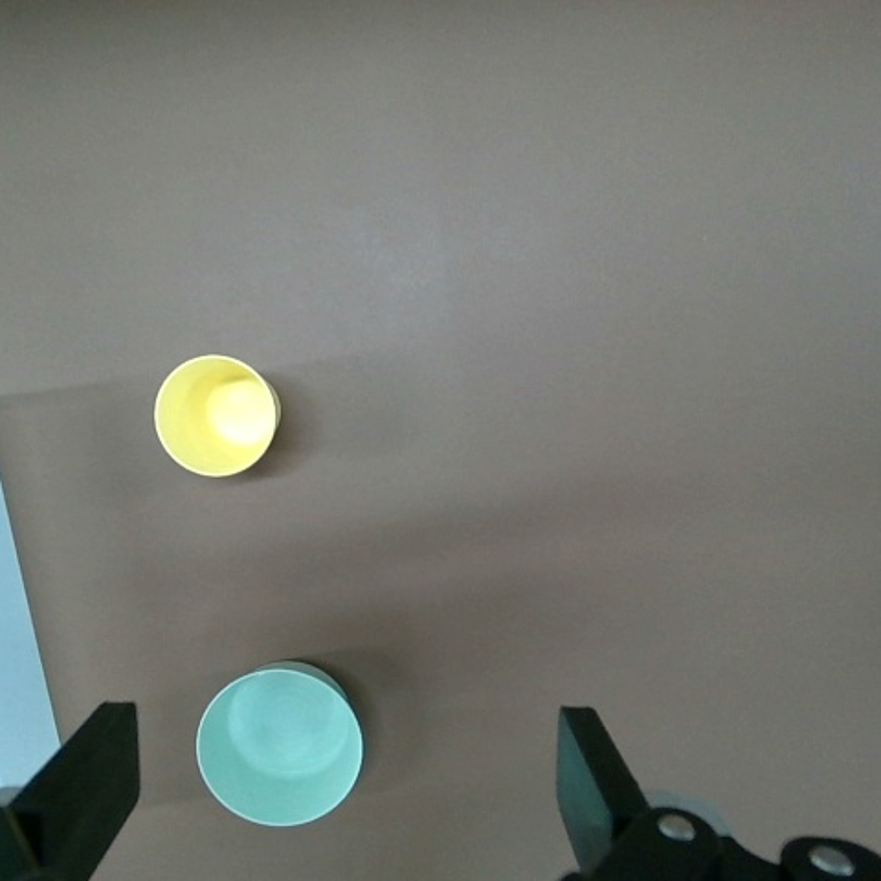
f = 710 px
I need the width of the bowl. Answer in cm.
Answer:
11.8
what is distance of the bowl to the camera
Answer in cm.
Answer:
55.1
Distance of the table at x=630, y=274 from the lens, in cm?
Answer:
51.2
